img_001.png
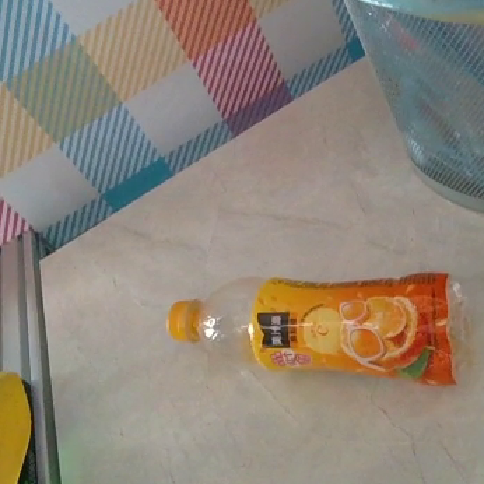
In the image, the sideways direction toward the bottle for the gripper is right.
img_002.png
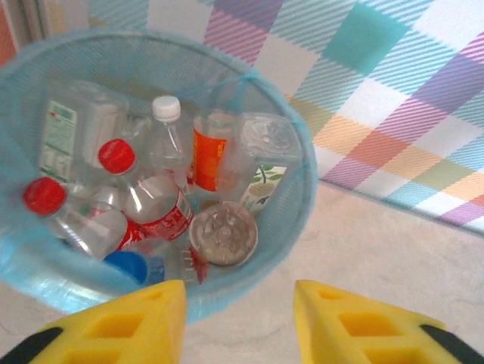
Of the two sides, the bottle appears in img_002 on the left.
